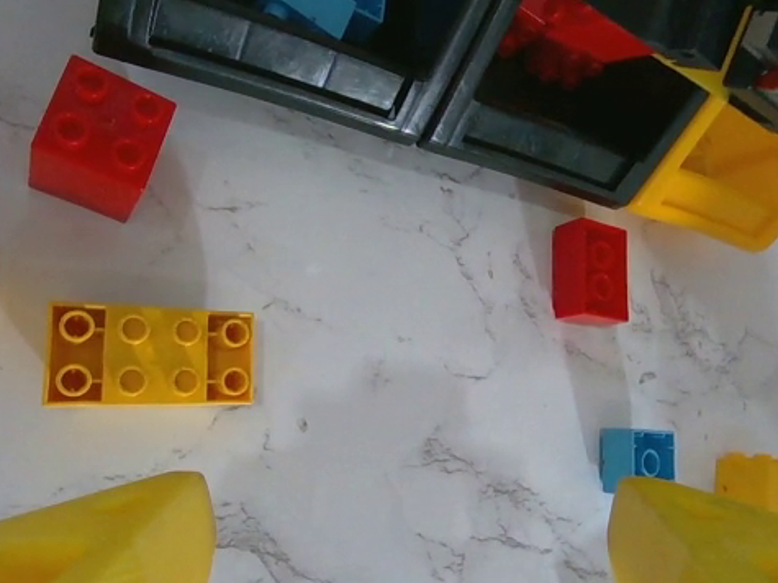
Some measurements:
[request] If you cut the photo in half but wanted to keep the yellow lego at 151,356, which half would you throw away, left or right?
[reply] Right.
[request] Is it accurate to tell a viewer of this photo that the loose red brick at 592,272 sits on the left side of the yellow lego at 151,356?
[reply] No.
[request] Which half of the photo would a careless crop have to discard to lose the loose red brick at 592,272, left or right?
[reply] Right.
